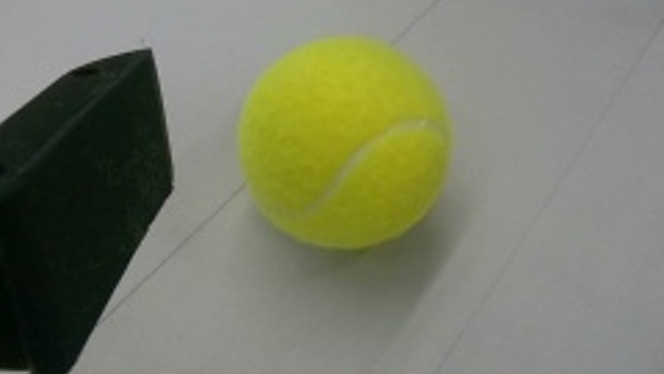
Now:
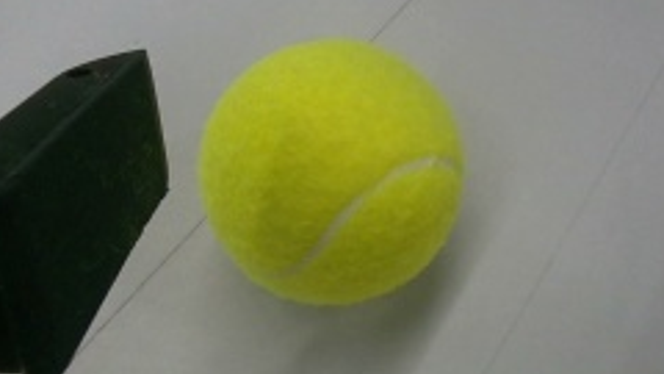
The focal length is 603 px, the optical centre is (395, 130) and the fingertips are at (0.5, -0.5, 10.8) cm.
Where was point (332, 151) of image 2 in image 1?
[347, 107]
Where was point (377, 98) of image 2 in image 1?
[382, 73]
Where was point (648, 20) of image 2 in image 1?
[611, 47]
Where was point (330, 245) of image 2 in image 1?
[344, 182]
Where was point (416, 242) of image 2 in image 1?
[412, 186]
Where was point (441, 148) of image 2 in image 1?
[431, 115]
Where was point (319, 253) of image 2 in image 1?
[335, 189]
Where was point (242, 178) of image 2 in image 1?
[276, 131]
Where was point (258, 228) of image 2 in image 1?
[288, 169]
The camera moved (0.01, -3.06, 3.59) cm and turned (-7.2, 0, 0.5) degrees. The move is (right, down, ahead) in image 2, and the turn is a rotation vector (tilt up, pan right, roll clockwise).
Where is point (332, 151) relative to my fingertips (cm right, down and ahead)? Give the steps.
Match in image 1: (347, 107)
Lens distortion: small
Corrected for the turn = (347, 107) rotated by (7.2, 0, -0.5) degrees = (346, 31)
Parallax in y = 31 − 151 = -120 px
Pixels from centre = 31 − 130 = -99 px
Depth = (focal length × move down − pixels from centre × move ahead) / parallax = (603 × (-3.06) − (-99) × 3.59) / (-120) = (-1845.18 − (-355.41)) / (-120) = -1489.77 / (-120) = 12.4 cm
Right of the camera = (x − centre x) × depth / focal length = (332 − 395) × 12.4 / 603 = -1.3 cm
Down from the camera = (y − centre y) × depth / focal length = (151 − 130) × 12.4 / 603 = 0.4 cm
Offset = (right, down, depth) − fingertips = (-1.3, 0.4, 12.4) − (0.5, -0.5, 10.8) = (-1.8, 0.9, 1.6) cm
Between the fingers? maybe
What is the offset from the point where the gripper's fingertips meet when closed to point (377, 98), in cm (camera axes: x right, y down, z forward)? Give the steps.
Match in image 1: (382, 73)
Lens distortion: small
Corrected for the turn = (382, 73) rotated by (7.2, 0, -0.5) degrees = (381, -5)
Parallax in y = -5 − 98 = -103 px
Pixels from centre = -5 − 130 = -135 px
Depth = (focal length × move down − pixels from centre × move ahead) / parallax = (603 × (-3.06) − (-135) × 3.59) / (-103) = (-1845.18 − (-484.65)) / (-103) = -1360.53 / (-103) = 13.2 cm
Right of the camera = (x − centre x) × depth / focal length = (377 − 395) × 13.2 / 603 = -0.4 cm
Down from the camera = (y − centre y) × depth / focal length = (98 − 130) × 13.2 / 603 = -0.7 cm
Offset = (right, down, depth) − fingertips = (-0.4, -0.7, 13.2) − (0.5, -0.5, 10.8) = (-0.9, -0.2, 2.4) cm
Between the fingers? no
